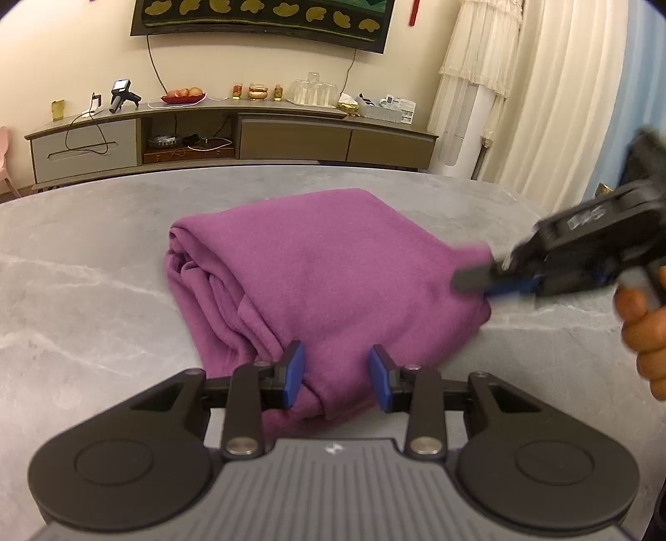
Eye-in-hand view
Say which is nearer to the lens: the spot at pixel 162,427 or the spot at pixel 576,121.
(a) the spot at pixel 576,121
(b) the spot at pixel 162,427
(b) the spot at pixel 162,427

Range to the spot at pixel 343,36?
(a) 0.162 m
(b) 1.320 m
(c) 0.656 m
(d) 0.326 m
(b) 1.320 m

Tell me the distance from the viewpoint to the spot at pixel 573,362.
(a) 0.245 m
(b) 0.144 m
(a) 0.245 m

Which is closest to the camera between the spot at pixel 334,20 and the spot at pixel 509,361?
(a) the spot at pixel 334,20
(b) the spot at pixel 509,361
(b) the spot at pixel 509,361

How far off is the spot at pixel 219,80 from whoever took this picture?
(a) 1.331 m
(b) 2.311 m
(a) 1.331 m

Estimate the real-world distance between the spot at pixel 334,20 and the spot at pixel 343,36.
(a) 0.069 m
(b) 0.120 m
(b) 0.120 m

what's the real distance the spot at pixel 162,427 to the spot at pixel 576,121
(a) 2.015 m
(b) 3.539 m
(a) 2.015 m

